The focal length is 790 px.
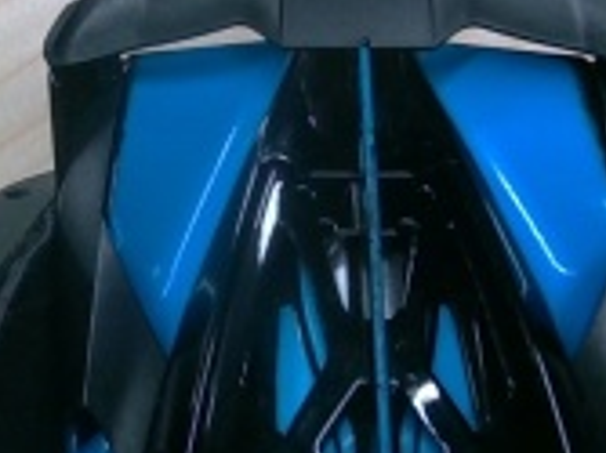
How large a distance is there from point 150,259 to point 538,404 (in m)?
0.037

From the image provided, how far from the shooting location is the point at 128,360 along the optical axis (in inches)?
2.78

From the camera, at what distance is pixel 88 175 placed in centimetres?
7.6

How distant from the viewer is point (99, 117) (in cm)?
7.8

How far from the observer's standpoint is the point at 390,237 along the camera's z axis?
0.246ft

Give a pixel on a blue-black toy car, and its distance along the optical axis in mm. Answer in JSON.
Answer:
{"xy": [357, 280], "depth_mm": 73}

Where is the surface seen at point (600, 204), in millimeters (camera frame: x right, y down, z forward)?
(29, -2, 77)

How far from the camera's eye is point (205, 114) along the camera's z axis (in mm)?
78

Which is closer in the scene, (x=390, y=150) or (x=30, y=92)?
(x=390, y=150)

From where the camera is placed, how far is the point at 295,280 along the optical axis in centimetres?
7.3

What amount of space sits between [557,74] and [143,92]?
4.2 centimetres

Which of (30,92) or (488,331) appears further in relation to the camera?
(30,92)

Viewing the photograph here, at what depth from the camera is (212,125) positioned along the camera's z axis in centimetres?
7.7

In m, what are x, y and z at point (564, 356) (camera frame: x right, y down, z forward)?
(0.023, 0.011, 0.072)

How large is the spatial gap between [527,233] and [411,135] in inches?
0.57

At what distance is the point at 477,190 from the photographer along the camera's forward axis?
77mm

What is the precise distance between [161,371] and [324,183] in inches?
0.91
